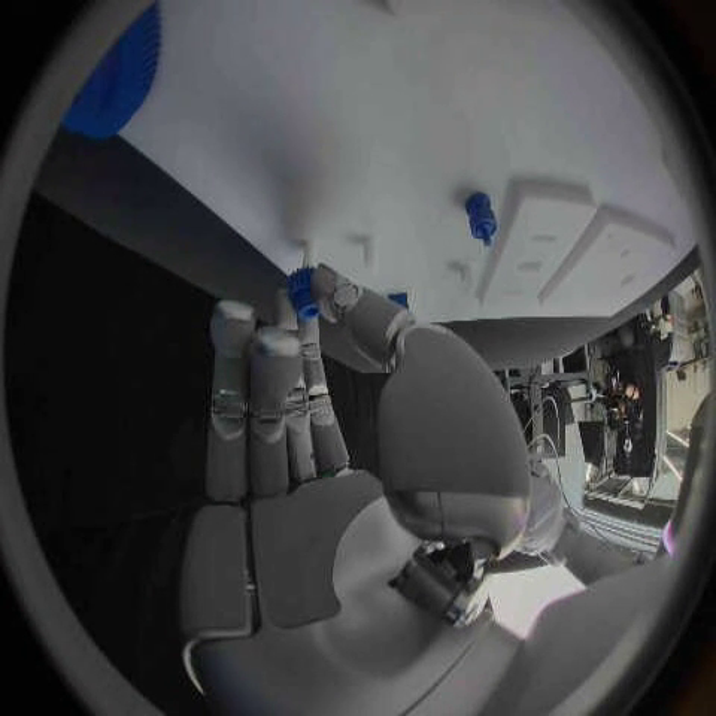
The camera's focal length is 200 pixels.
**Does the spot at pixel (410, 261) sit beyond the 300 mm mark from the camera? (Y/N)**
N

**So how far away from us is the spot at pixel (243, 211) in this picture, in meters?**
I'd say 0.098 m.

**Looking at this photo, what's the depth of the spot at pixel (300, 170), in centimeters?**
Estimated at 7.8 cm.

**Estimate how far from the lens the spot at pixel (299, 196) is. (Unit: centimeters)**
It's 9.2 cm away.

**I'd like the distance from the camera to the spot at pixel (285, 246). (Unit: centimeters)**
Depth: 13.0 cm.

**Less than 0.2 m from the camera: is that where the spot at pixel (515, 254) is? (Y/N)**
Y

